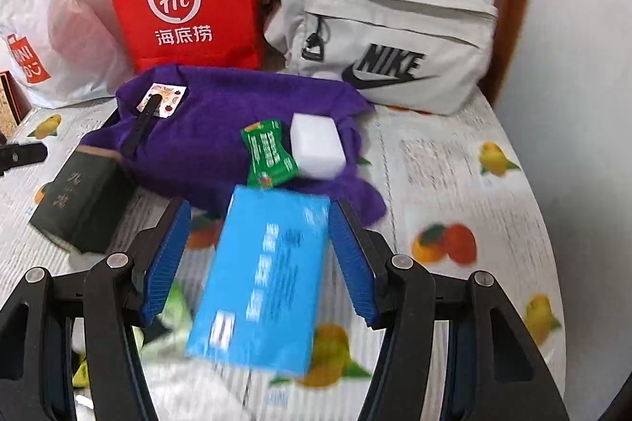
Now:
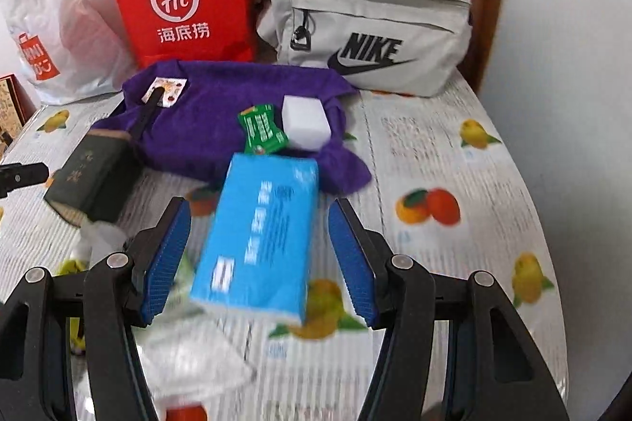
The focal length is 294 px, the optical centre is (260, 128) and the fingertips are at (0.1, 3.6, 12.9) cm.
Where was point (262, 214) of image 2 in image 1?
[267, 263]
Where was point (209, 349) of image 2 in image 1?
[206, 394]
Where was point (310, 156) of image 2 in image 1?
[321, 188]
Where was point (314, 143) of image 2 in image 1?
[326, 172]
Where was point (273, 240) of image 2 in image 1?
[279, 295]
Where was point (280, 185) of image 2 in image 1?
[288, 229]
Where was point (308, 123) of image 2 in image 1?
[320, 149]
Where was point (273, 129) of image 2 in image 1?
[280, 152]
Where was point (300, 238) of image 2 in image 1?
[309, 291]
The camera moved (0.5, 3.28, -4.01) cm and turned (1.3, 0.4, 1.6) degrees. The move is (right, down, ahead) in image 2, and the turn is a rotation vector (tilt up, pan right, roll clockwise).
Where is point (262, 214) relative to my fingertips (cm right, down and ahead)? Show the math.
Same point in image 1: (267, 263)
Lens distortion: too large to triangulate
Depth ~ 24.3 cm
Right of the camera ~ 0.2 cm
Down from the camera ~ 7.3 cm
From the fingertips = (right, down, depth) - fingertips = (0.2, 7.3, 24.3) - (0.1, 3.6, 12.9) = (0.1, 3.7, 11.4) cm
Would the fingertips close on that exact spot? no
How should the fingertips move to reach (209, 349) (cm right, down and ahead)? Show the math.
Same point in image 1: (206, 394)
Lens distortion: too large to triangulate
Depth ~ 20.2 cm
Right of the camera ~ -4.4 cm
Down from the camera ~ 19.4 cm
From the fingertips = (right, down, depth) - fingertips = (-4.4, 19.4, 20.2) - (0.1, 3.6, 12.9) = (-4.5, 15.8, 7.3) cm
Would the fingertips close on that exact spot? no
